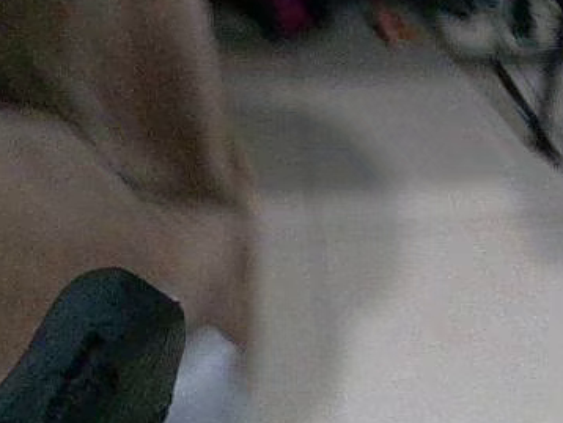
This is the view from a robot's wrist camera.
[request] Give the 3D distance separating the spot at pixel (214,269) and the spot at pixel (153,46). (Unit: cm) Round it. Reply in plain English.
[reply] About 22 centimetres, straight-line.
[request] Give the 3D distance separating the spot at pixel (195,175) and the spot at pixel (197,76). (Unit: cm) Round it. Reply in plain English.
[reply] About 11 centimetres, straight-line.
[request] Give the 3D distance separating the spot at pixel (324,422) and the spot at pixel (43,216). (Unit: cm) Round it. Reply in plain English.
[reply] About 46 centimetres, straight-line.
[request] What's the depth to the spot at pixel (214,269) (cm)? Round it. Reply in plain English.
[reply] That's 66 centimetres.
[request] Depth reading at the spot at pixel (195,175) (cm)? Round it. Reply in plain English.
[reply] I'd say 68 centimetres.
[request] What distance separates the spot at pixel (324,422) from the camera (cm)? Round it. Reply in plain English.
[reply] The camera is 87 centimetres from the spot at pixel (324,422).
[request] Camera-to-spot at pixel (43,216) range (cm)? Round it. Reply in plain English.
[reply] The camera is 66 centimetres from the spot at pixel (43,216).
